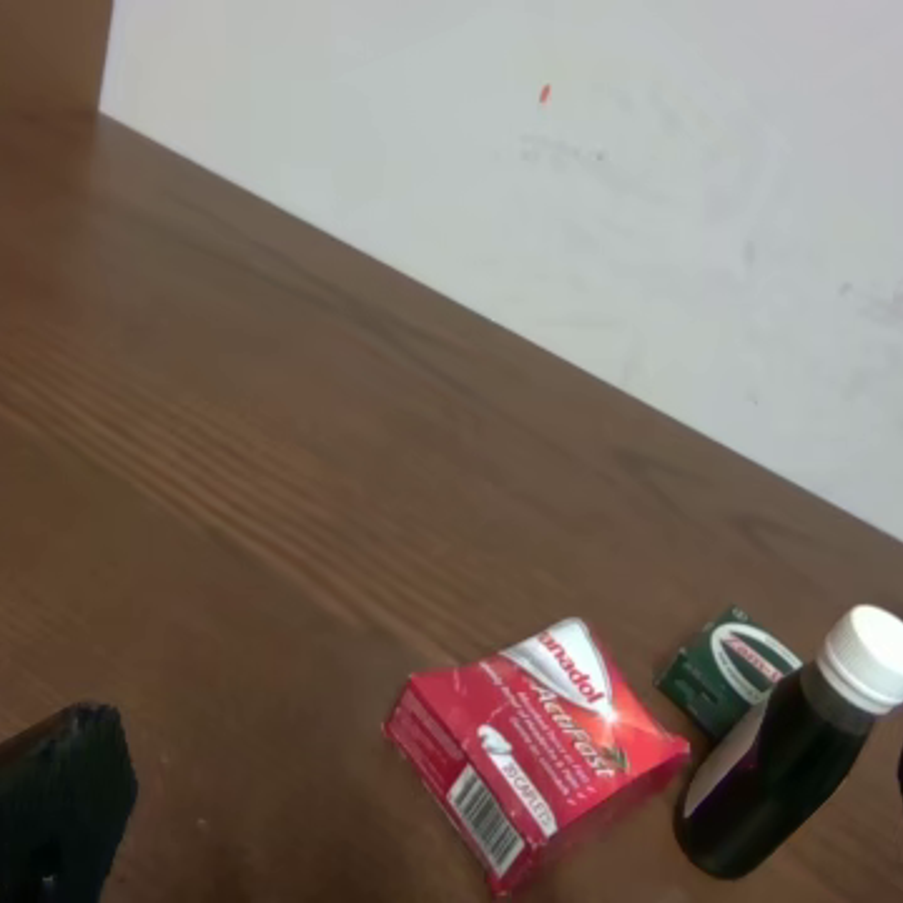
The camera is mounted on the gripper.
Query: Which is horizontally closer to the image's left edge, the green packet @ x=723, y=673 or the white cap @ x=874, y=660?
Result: the green packet
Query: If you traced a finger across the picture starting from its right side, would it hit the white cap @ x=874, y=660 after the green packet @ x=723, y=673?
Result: no
